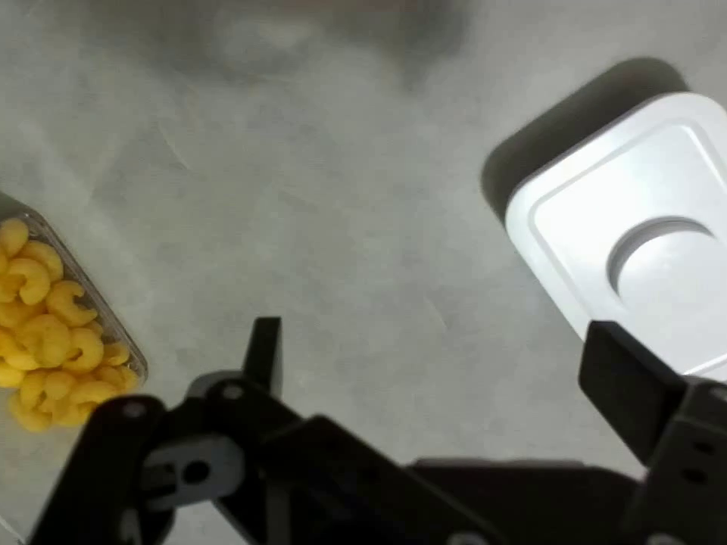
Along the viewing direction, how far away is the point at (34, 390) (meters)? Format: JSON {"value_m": 0.364}
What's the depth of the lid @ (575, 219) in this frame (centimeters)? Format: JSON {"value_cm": 31.8}
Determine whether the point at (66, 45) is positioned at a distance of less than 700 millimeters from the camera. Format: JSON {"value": true}
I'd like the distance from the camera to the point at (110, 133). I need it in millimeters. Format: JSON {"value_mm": 323}
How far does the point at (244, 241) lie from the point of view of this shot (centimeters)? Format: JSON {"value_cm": 34.7}
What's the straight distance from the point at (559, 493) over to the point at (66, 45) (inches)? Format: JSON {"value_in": 13.0}
